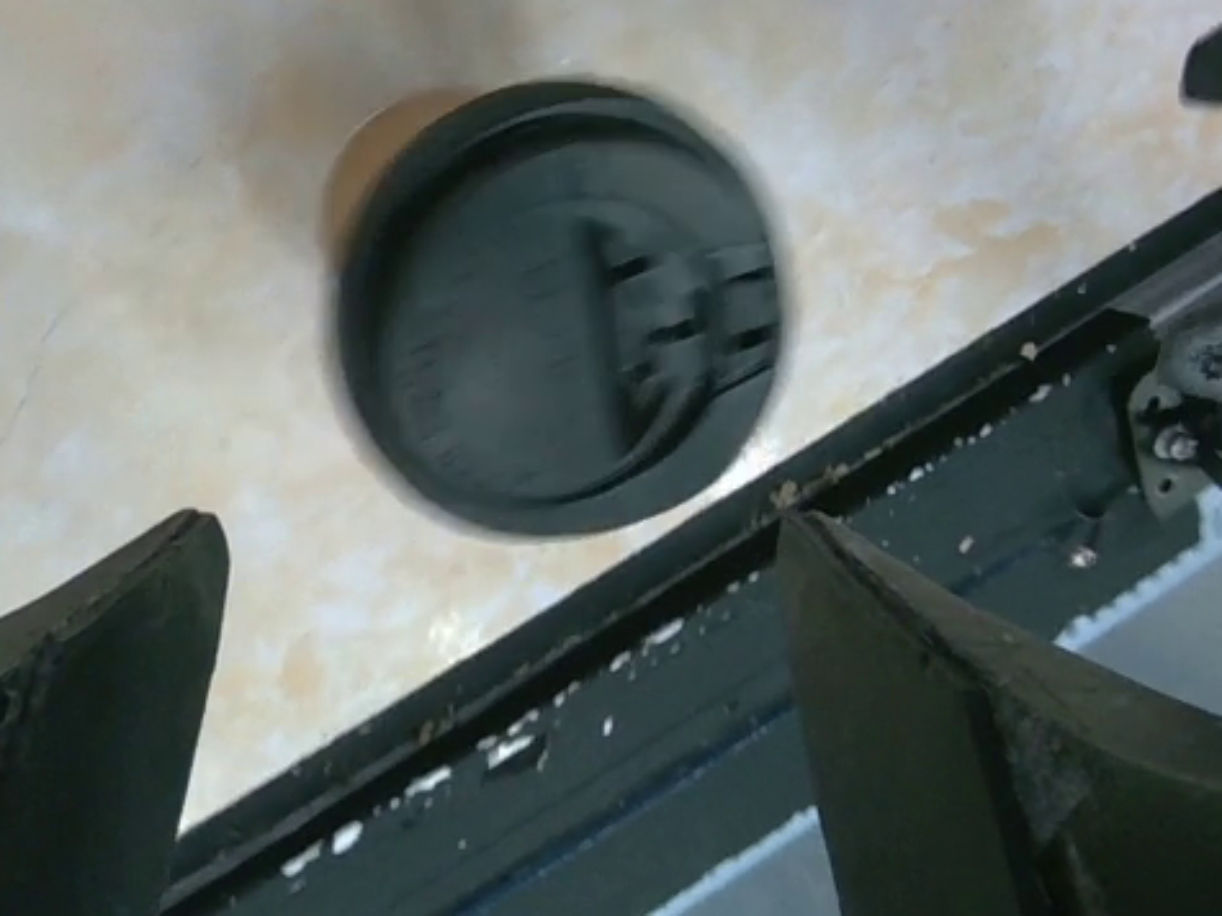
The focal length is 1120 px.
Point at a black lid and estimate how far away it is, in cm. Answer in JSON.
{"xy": [556, 299], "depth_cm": 19.8}
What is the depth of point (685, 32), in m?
0.298
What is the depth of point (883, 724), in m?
0.107
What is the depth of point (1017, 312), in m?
0.377
